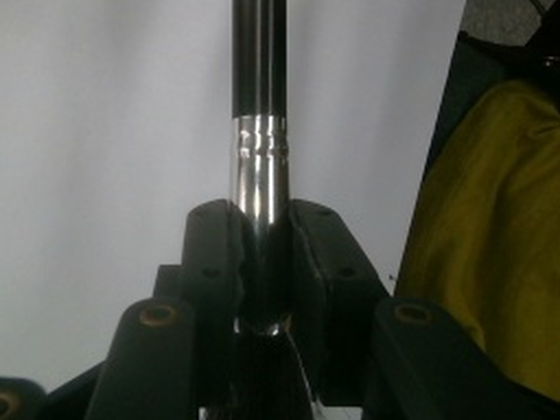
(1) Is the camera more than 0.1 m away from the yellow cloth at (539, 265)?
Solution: yes
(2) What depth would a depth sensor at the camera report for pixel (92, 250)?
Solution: 0.168 m
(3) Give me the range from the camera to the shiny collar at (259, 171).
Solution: 0.086 m
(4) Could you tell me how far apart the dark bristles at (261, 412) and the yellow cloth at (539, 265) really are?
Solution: 0.219 m
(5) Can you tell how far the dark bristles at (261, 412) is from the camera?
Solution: 0.085 m
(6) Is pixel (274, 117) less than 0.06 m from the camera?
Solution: no
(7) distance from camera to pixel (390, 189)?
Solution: 0.201 m
